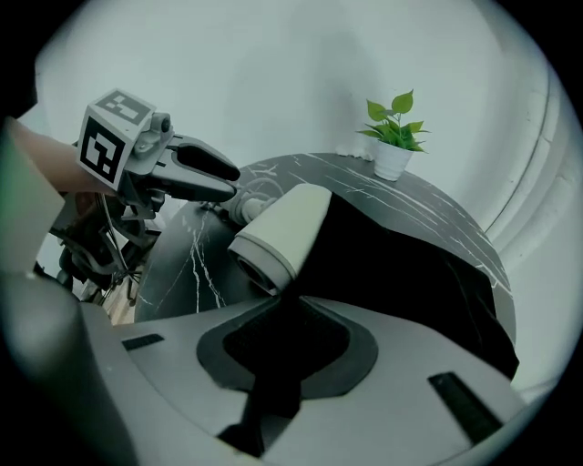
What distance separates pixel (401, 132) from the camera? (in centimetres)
24.0 centimetres
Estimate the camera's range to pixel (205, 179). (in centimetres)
13.4 centimetres
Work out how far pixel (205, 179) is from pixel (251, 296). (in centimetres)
13.9 centimetres
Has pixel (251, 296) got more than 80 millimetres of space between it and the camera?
yes
